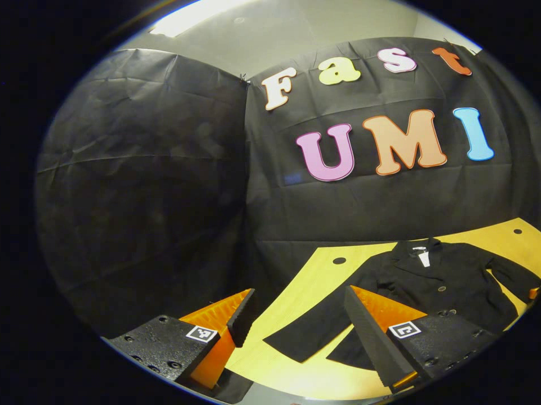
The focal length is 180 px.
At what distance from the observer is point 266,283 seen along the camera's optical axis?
0.984 m

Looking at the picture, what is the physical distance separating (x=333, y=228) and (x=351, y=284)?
0.429 meters

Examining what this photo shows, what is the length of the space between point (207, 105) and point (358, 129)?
0.779m

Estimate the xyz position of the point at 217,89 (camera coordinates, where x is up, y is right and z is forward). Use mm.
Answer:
(764, -356, 840)

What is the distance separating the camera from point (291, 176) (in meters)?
0.924

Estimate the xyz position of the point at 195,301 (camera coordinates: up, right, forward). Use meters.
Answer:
(-0.438, -0.316, 0.562)

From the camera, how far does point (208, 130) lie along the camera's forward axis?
80.1 centimetres

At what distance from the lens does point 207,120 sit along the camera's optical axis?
2.604 ft

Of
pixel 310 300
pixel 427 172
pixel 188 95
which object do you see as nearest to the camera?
pixel 310 300

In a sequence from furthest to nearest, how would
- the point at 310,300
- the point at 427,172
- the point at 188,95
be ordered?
the point at 188,95 > the point at 427,172 > the point at 310,300

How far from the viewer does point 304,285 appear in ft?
1.665

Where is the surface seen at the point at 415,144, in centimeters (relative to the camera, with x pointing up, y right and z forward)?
(28.5, 58.8, 52.1)

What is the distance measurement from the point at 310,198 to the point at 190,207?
565 mm

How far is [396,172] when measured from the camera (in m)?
0.606

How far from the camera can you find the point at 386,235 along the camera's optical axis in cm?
67.3

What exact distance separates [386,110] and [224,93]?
0.921 meters

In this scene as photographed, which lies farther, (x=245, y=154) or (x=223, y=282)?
(x=245, y=154)

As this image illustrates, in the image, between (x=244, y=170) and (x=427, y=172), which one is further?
(x=244, y=170)

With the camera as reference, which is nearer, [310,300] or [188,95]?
[310,300]

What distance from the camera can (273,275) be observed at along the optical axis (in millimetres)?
1025

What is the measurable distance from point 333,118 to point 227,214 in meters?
0.739

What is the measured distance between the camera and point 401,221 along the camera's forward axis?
24.64 inches

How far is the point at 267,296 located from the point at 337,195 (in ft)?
2.580
